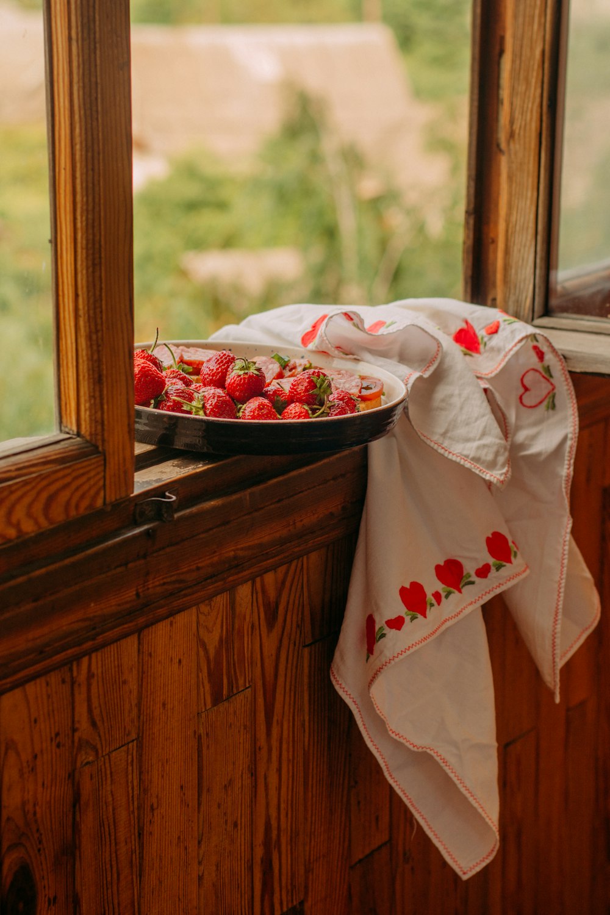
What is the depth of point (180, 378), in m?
1.834
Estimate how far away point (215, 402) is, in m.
1.771
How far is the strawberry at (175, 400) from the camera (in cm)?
177.6
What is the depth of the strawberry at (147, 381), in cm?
177.3
